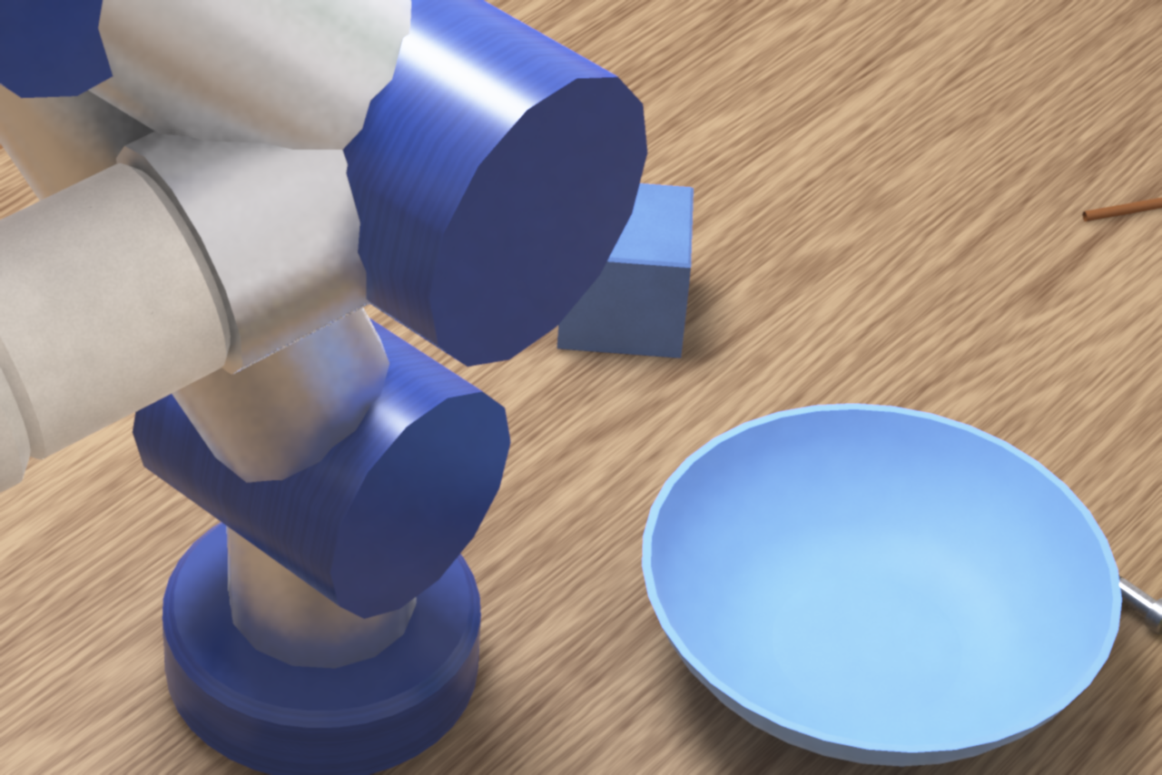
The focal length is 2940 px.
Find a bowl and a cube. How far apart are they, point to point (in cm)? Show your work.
Bowl: at (881, 583), depth ≈ 107.5 cm
Cube: at (640, 282), depth ≈ 113.8 cm
Offset in the image plane ≈ 14.2 cm
Depth offset = 113.8 − 107.5 = 6.3 cm
Distance = √(offset in the image plane² + depth offset²) = √(14.2² + 6.3²) = 15.5 cm
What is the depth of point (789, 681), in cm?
103.7
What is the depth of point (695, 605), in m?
1.044
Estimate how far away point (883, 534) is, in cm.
108.7
